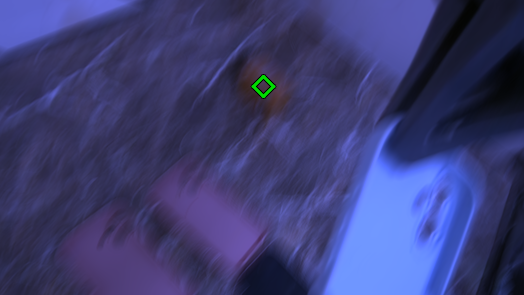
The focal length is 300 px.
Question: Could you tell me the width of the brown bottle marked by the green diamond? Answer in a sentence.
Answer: Edge to edge, the brown bottle marked by the green diamond spans 0.054 meters.

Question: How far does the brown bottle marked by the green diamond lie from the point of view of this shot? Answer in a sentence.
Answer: The picture puts the brown bottle marked by the green diamond at a depth of 0.470 meters.

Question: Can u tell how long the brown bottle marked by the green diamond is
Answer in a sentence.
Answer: The estimate for the length of the brown bottle marked by the green diamond is 0.111 meters.

